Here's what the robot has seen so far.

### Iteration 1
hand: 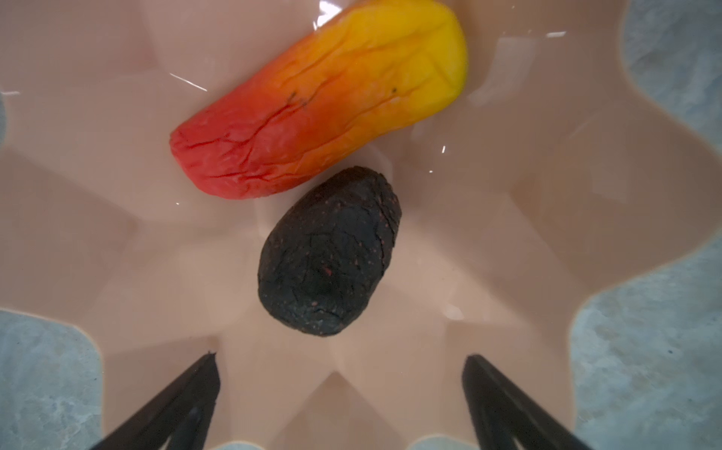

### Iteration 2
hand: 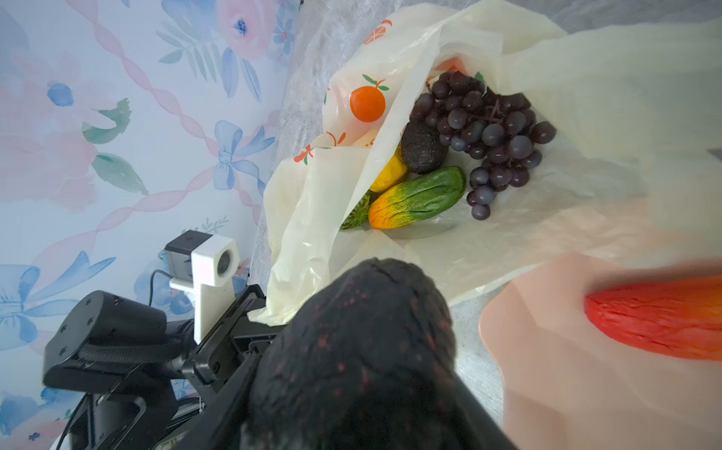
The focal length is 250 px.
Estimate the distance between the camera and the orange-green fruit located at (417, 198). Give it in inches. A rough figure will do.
12 inches
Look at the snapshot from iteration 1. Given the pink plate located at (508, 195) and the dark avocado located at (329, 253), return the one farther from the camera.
the pink plate
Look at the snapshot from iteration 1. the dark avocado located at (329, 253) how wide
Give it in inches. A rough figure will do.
2 inches
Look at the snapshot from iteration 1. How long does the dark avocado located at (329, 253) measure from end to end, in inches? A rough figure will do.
3 inches
